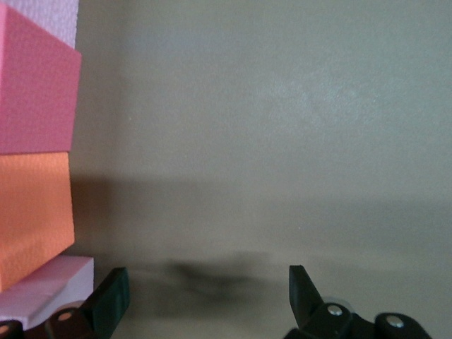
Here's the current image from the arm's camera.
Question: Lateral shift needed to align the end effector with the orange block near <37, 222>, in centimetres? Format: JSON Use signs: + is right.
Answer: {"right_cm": -8.8}

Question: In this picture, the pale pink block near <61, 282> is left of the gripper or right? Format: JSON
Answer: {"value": "left"}

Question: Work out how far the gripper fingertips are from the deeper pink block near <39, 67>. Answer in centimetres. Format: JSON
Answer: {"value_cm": 13.9}

